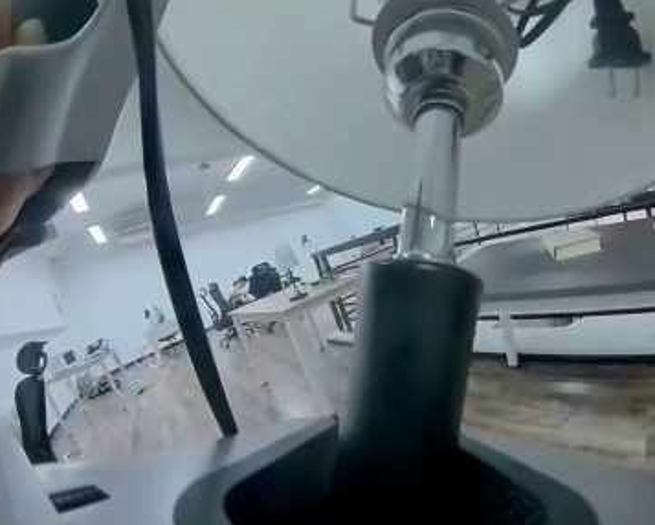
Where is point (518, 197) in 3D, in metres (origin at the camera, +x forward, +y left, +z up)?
(0.134, -0.108, 0.040)

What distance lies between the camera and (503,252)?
3.414ft

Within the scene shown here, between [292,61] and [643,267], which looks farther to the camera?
[643,267]

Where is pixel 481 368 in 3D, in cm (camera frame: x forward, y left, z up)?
(148.7, -94.8, -67.2)

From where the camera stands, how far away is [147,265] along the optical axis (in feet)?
18.326

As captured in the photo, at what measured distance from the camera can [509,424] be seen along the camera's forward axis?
97.3 cm

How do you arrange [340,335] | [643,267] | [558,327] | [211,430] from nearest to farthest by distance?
[643,267] < [558,327] < [211,430] < [340,335]

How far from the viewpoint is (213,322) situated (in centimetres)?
517.2

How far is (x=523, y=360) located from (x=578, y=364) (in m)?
0.339

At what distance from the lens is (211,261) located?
5.314 metres

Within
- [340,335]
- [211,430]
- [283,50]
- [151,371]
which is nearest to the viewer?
[283,50]

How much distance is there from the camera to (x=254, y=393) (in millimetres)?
2514

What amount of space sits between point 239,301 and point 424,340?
215.88 inches

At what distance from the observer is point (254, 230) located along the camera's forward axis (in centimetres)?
544.5

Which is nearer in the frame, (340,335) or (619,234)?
(619,234)

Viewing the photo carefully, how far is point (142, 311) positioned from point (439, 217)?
263.46 inches

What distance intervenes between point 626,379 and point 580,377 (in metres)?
0.241

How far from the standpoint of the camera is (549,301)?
521 millimetres

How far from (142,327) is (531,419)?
655.4 cm

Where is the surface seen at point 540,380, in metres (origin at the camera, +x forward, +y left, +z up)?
(1.122, -1.113, -0.642)

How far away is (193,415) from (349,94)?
10.121 feet

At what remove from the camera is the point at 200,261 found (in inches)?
207.56
